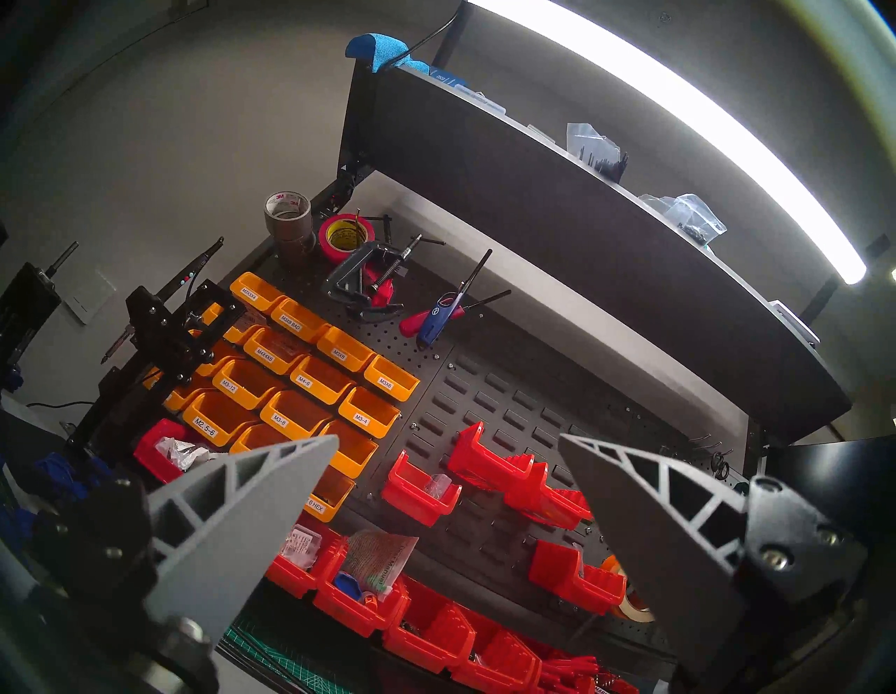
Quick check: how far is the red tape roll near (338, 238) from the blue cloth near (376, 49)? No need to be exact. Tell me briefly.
Close to 38 cm.
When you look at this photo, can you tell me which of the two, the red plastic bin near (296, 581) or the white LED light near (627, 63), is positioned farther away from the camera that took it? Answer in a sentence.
The white LED light is deeper.
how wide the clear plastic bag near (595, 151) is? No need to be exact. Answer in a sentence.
It's about 6 cm across.
